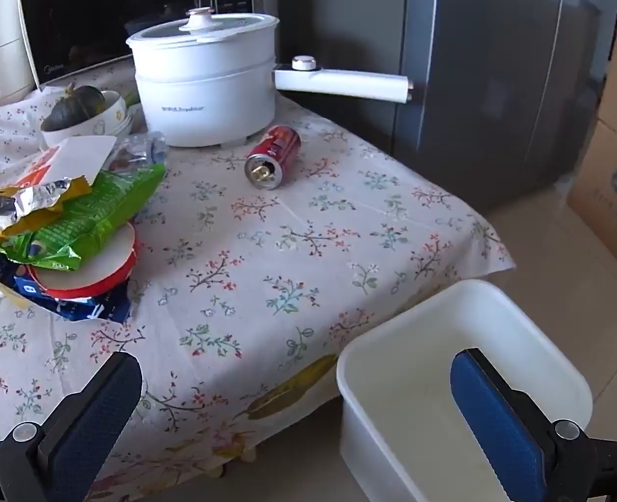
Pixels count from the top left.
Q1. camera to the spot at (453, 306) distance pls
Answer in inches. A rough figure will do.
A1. 15 inches

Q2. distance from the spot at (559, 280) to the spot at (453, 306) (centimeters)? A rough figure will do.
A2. 53 centimeters

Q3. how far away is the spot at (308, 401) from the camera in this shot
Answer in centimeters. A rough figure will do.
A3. 34 centimeters

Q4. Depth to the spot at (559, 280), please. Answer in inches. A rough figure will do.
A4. 27 inches

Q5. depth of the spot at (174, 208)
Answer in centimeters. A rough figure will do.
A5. 40 centimeters

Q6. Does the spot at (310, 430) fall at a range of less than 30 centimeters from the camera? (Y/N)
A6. N

